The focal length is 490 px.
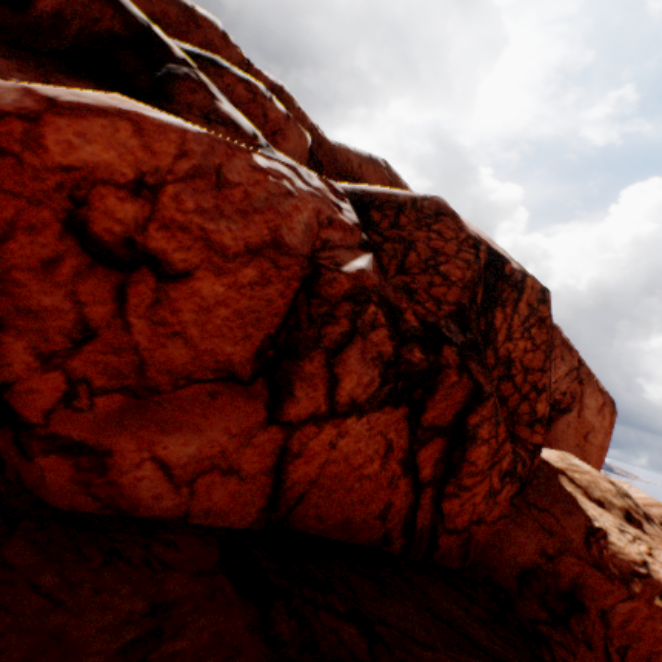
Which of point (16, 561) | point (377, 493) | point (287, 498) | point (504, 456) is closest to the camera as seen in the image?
point (16, 561)

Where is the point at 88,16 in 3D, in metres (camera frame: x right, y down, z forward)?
(-7.22, -9.47, 15.35)

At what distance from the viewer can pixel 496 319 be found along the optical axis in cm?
1246

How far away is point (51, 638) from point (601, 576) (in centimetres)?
1208

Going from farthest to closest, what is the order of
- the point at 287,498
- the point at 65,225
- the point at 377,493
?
the point at 377,493 → the point at 287,498 → the point at 65,225

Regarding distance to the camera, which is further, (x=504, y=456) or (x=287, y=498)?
(x=504, y=456)

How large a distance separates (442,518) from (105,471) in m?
6.86

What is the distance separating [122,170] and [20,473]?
4197 mm

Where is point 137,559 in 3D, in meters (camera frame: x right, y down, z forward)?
(-2.32, 2.78, 6.20)

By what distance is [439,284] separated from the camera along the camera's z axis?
1057 cm

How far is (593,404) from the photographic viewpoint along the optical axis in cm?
3050

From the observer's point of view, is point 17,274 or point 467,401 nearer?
point 17,274

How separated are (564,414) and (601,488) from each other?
43.7 feet

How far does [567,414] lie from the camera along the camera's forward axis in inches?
1139

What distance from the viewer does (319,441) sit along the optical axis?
326 inches

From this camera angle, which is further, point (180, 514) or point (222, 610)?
point (180, 514)

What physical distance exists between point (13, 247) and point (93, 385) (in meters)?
2.08

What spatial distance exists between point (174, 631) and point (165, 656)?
33 cm

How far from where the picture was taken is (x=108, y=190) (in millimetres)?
6932

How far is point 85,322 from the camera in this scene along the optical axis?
7.30m

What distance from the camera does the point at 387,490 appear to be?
9.36 m

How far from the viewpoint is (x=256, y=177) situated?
8.19 metres

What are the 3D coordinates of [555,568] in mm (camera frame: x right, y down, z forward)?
(5599, 5917, 11899)
